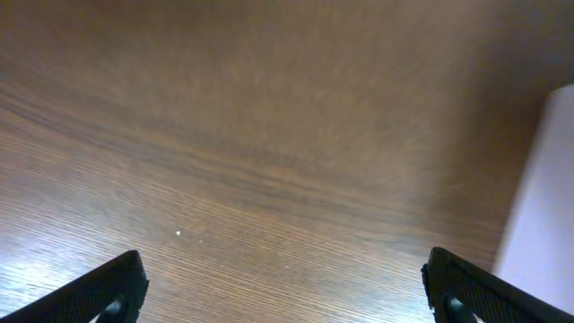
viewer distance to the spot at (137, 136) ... 0.212 m.
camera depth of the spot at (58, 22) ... 0.208 m.
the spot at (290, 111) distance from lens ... 0.214 m.
